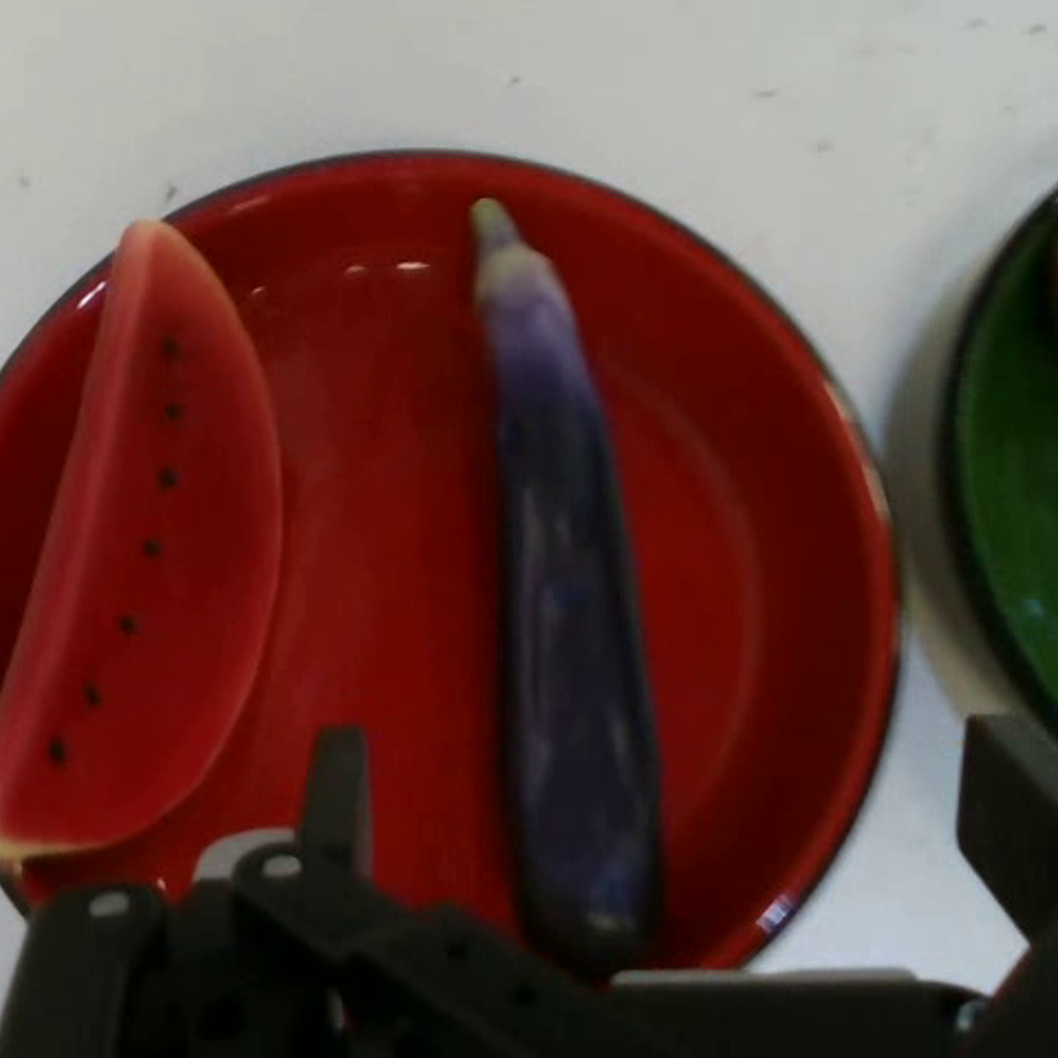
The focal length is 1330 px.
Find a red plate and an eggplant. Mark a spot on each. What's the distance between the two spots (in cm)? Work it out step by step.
Red plate: at (746, 463), depth ≈ 35.9 cm
Eggplant: at (567, 598), depth ≈ 32.6 cm
Difference across the image ≈ 6.2 cm
Depth difference = 35.9 - 32.6 = 3.3 cm
Straight-line distance = √(difference across the image² + depth difference²) = √(6.2² + 3.3²) = 7.0 cm
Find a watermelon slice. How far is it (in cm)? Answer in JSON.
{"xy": [135, 576], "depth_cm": 30.7}
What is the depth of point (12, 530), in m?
0.355
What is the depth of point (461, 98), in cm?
41.8
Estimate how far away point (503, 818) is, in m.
0.343
